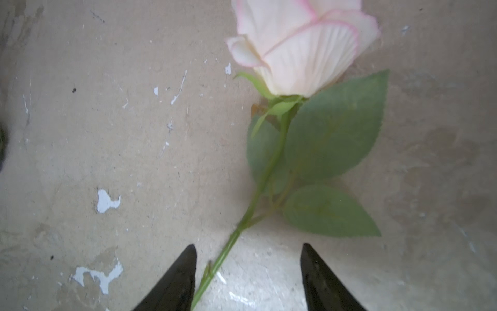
Before grasping the stem at (209, 273), what lateral and vertical alignment move is needed (centimeters)? Tell me briefly. 3.0 cm to the left and 4.9 cm down should do it.
Tell me the along-axis distance from the gripper's tips to the stem at (209, 273). I need it in centimeters. Tell me briefly. 2.0 cm forward.
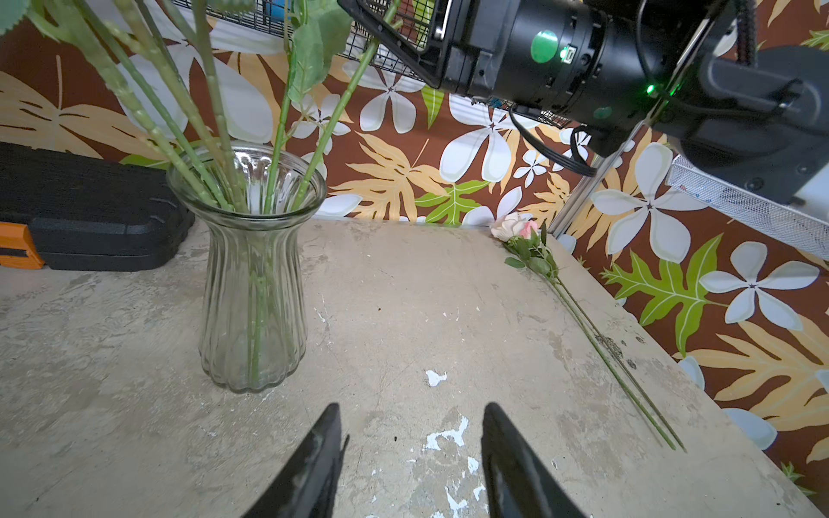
Before grasping the stem at (70, 17), what lateral and vertical alignment move is needed (centimeters)? Tell me briefly. 12.4 cm to the left and 11.3 cm up should do it.
Tell me the along-axis distance from the gripper's tips to the vase at (251, 342). I need it in centimeters. Tell me briefly. 13.7 cm forward.
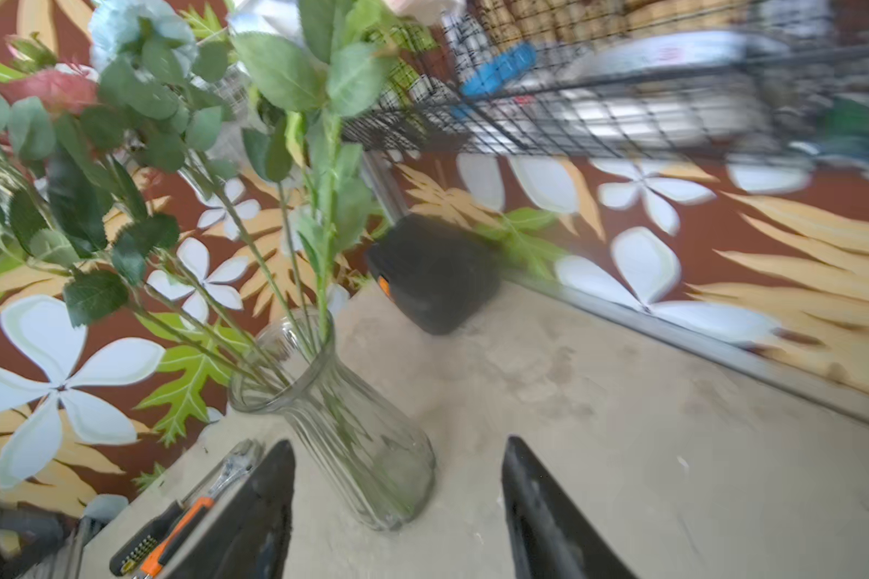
Before grasping the pink rose at (64, 90), what lateral and vertical alignment move is needed (centimeters)? Tell me briefly. 24.8 cm to the left and 6.6 cm up should do it.
Tell me the along-axis distance from the gripper's tips to the pink rose at (64, 90). I need it in centimeters. Tell me briefly. 22.9 cm forward.
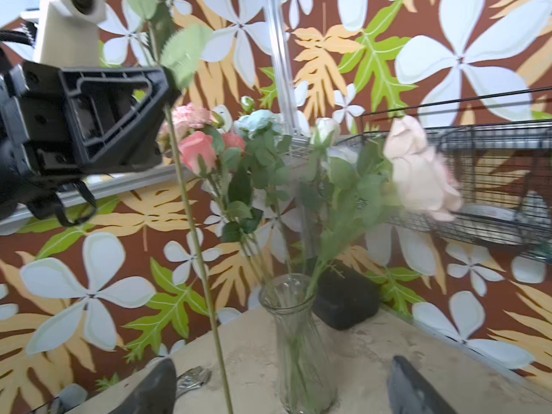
Before grasping the vase at (305, 374), what lateral and vertical alignment move is needed (centimeters)? Tell me briefly. 3.9 cm to the right and 34.2 cm down should do it.
Tell me the along-axis distance from the gripper's tips to the pink rose at (197, 146). I need it in centimeters. Tell me briefly. 31.1 cm forward.
